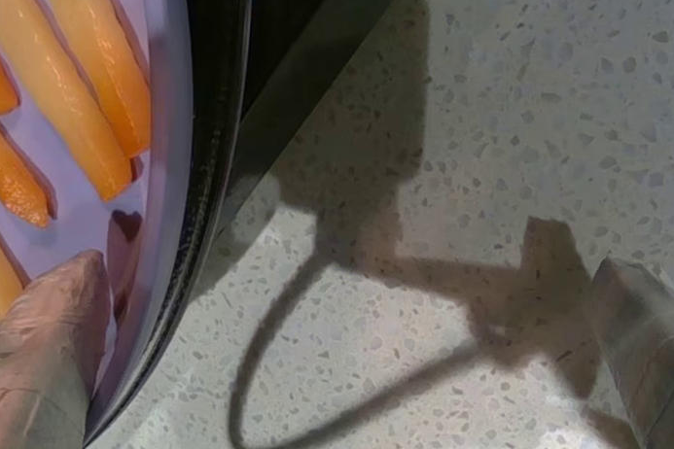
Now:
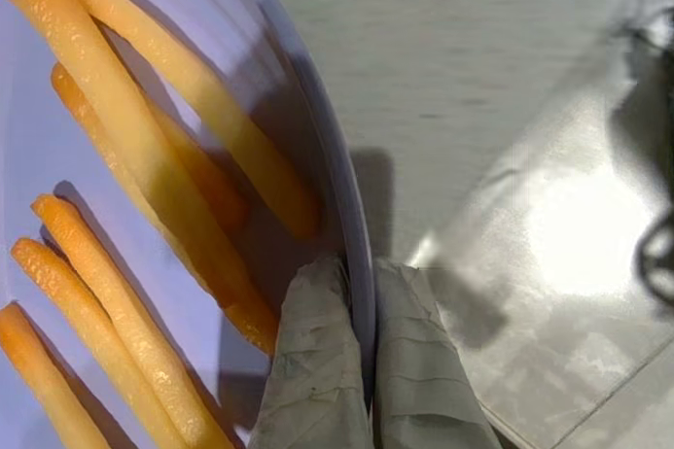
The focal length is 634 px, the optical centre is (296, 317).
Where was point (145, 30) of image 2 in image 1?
out of view
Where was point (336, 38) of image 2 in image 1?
out of view
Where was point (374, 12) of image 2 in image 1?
out of view
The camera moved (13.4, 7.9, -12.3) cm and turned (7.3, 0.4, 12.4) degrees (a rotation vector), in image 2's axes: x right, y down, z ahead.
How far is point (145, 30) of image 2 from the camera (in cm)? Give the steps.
In image 1: out of view, so can't triangulate
Estimated depth: about 14.2 cm
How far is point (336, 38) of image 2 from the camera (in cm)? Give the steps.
In image 1: out of view, so can't triangulate
Estimated depth: about 24.8 cm
